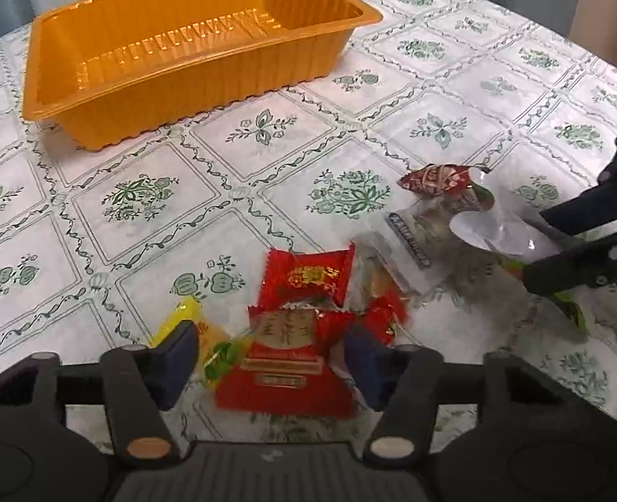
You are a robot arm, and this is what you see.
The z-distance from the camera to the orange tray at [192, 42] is 37.2 cm.
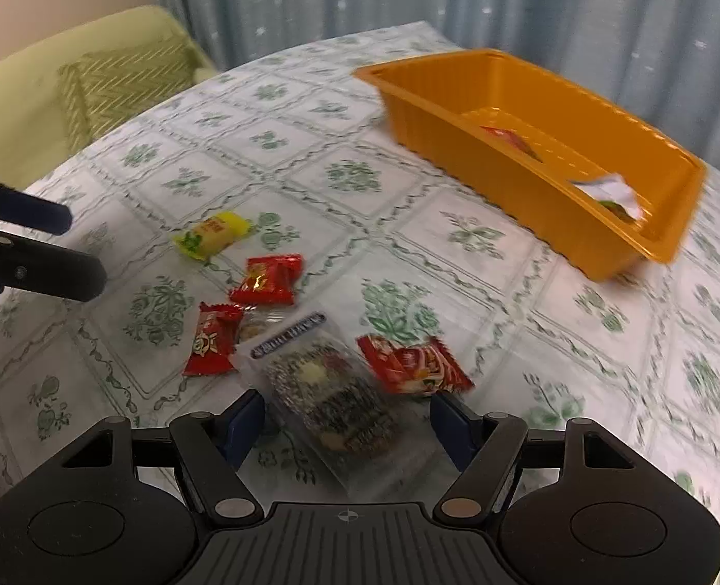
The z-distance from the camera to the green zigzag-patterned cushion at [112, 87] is 79.4 cm.
